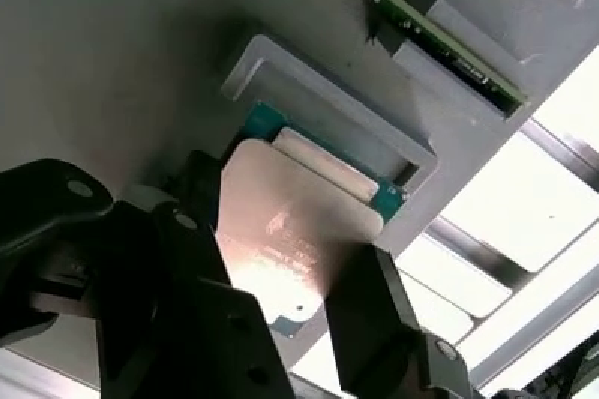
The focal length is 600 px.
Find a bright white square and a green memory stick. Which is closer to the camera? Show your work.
Bright white square: pixel (523, 206), depth ≈ 18.1 cm
Green memory stick: pixel (436, 41), depth ≈ 12.6 cm
Depths: 12.6 < 18.1
Answer: green memory stick
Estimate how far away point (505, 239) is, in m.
0.187
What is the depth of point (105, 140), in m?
0.165
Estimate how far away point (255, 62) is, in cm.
14.0
